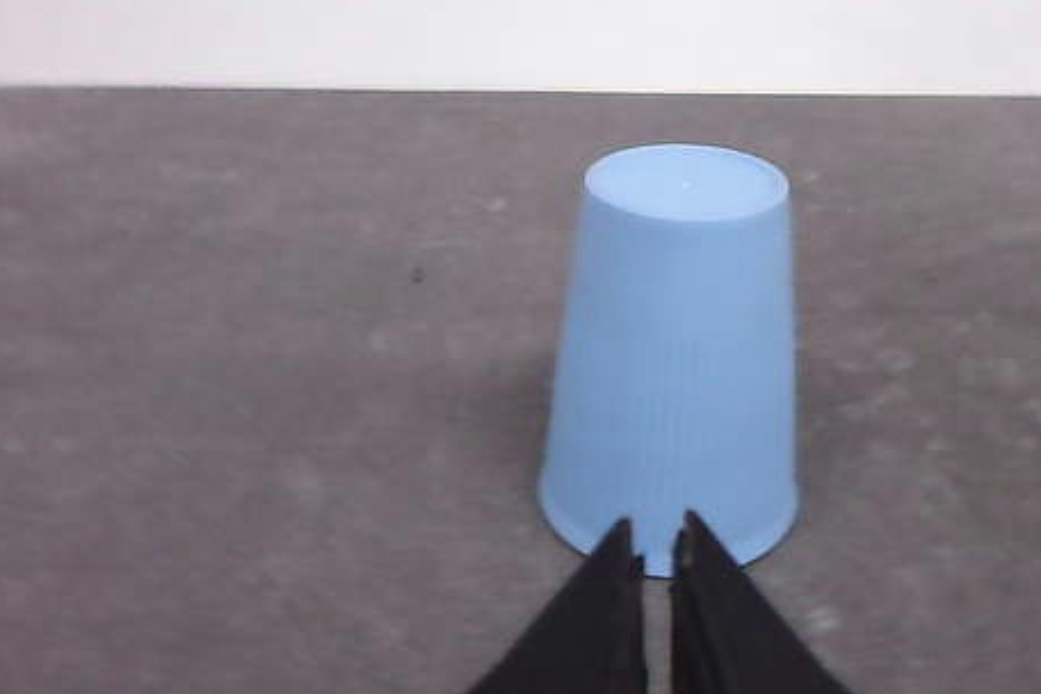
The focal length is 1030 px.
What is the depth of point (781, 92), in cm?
73.4
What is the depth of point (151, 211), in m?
0.525
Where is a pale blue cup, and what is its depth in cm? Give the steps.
Pixel: (676, 350)
Edge pixels: (558, 360), (793, 360)
Span in pixels = 793 - 558 = 235 px
Physical span ~ 6.9 cm
Depth = focal length * physical span / span in pixels = 1030 * 6.9 / 235 = 30.2 cm
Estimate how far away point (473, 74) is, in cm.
71.6
